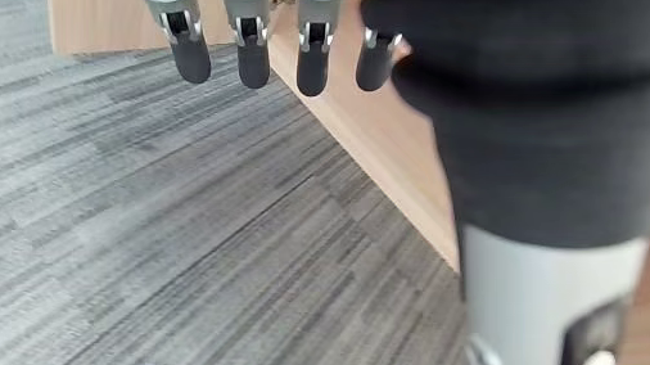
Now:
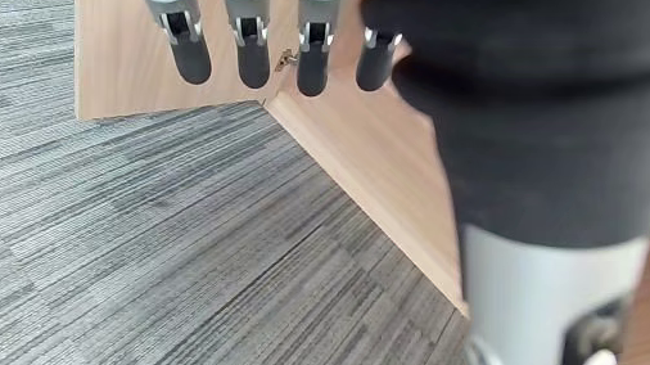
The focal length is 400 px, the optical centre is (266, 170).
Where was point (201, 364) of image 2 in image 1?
[188, 304]
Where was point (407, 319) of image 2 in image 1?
[395, 268]
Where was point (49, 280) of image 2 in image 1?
[31, 219]
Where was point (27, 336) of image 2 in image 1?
[11, 273]
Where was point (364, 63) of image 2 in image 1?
on the gripper
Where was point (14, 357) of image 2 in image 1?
out of view
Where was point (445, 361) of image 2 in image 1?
[429, 309]
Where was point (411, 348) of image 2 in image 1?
[398, 296]
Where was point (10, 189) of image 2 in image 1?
out of view
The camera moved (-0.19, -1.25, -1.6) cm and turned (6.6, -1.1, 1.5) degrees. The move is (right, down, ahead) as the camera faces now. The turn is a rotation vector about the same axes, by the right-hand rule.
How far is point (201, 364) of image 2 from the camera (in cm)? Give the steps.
Match in image 1: (188, 304)
Lens distortion: small
Without the rotation = (188, 304) rotated by (-6.6, 1.1, -1.5) degrees = (197, 359)
Shift in y = 359 − 364 = -5 px, too small to triangulate
Depth by eye ≈ 46.8 cm
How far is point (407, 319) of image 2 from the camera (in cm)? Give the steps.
Match in image 1: (395, 268)
Lens distortion: small
Without the rotation = (395, 268) rotated by (-6.6, 1.1, -1.5) degrees = (412, 316)
Shift in x = 412 − 407 = 5 px, too small to triangulate
Depth by eye ≈ 62.1 cm
